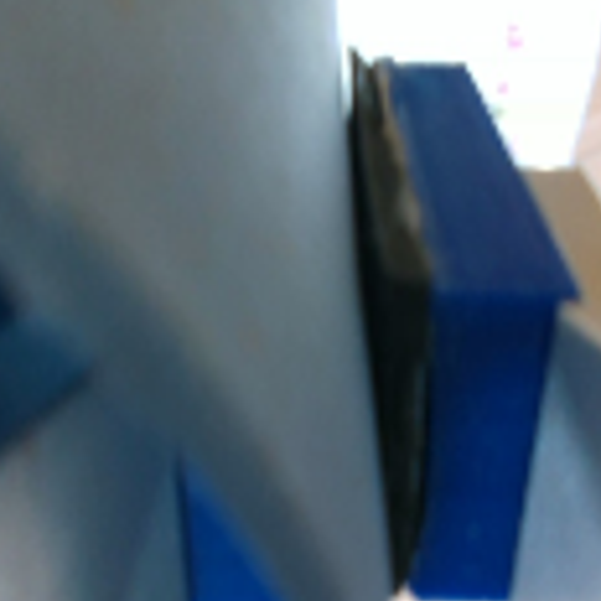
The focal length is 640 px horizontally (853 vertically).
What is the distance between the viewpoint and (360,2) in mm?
188

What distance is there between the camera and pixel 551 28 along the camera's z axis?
0.191 meters

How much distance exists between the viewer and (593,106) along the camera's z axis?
0.675 ft

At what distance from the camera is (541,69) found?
7.73 inches

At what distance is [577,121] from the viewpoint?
0.208 m

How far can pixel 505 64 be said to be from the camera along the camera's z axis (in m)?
0.193

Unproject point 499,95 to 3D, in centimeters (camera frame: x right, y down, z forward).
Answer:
(6.1, -4.7, 19.7)

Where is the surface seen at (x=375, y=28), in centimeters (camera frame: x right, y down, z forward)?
(2.2, -6.1, 19.2)

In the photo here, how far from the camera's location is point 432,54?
0.194m

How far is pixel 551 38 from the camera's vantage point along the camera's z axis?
0.632 ft

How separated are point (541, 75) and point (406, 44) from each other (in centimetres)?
4.2

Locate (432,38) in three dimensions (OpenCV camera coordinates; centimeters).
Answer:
(4.0, -5.9, 19.2)

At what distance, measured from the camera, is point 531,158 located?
0.209 meters
